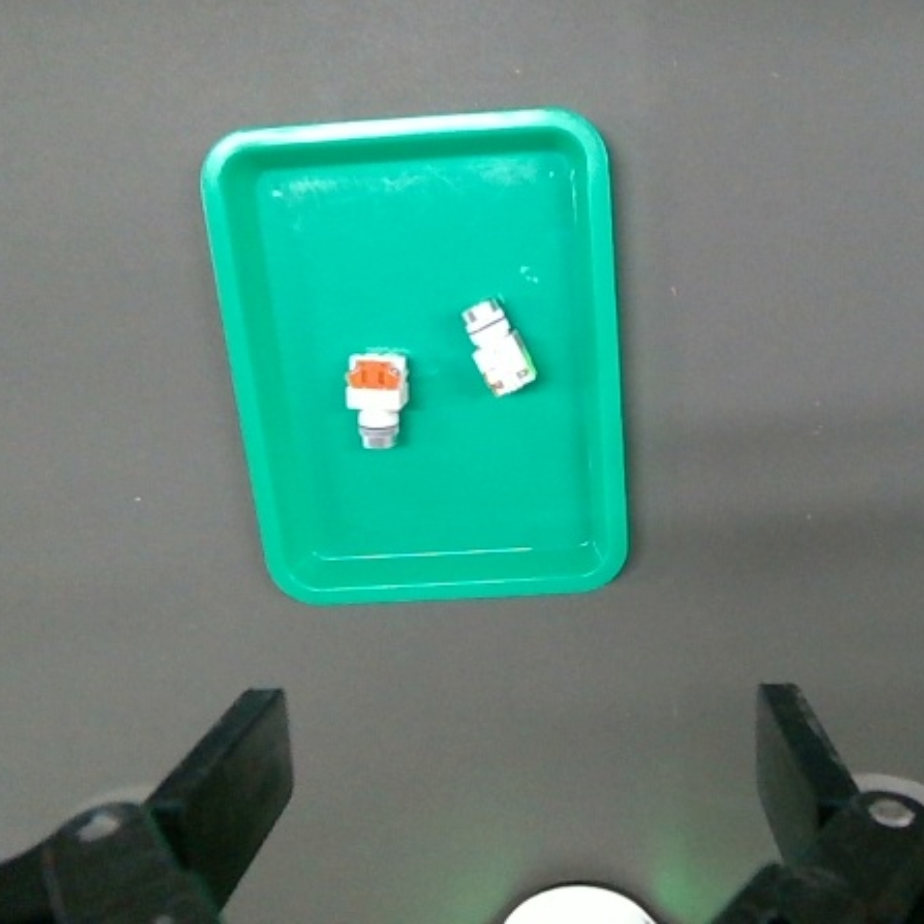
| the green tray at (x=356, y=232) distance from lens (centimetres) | 54.7 |
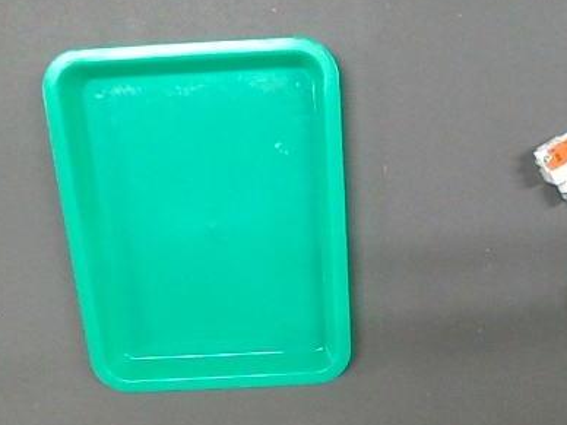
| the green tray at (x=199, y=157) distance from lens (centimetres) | 54.2 |
